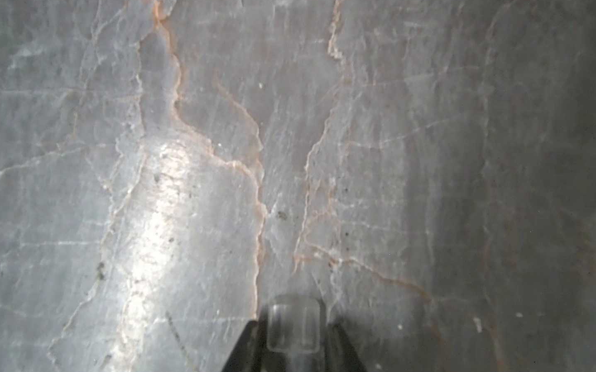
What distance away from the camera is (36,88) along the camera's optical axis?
100mm

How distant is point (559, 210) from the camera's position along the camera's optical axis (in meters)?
0.097

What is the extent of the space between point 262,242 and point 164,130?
51 millimetres

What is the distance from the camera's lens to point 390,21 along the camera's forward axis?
0.098 metres

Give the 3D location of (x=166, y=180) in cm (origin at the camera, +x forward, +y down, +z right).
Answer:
(9.9, -0.2, -4.7)

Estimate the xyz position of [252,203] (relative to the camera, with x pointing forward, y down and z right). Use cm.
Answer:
(9.9, 0.5, -1.6)

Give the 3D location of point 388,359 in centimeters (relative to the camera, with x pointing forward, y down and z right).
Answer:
(9.7, 5.5, 3.1)

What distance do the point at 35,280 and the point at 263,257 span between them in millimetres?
81

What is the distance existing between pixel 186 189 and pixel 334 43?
7.2 centimetres

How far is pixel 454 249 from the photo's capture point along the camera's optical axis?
97 millimetres

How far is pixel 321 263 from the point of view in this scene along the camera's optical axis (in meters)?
0.098

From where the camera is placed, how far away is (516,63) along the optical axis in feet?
0.319

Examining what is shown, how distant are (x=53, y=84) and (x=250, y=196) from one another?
0.082m

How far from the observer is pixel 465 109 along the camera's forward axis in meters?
0.097

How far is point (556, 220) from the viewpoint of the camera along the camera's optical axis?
0.097m

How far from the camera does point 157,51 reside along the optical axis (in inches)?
3.92

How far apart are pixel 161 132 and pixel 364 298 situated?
0.296 ft

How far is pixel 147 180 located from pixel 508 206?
0.416 ft
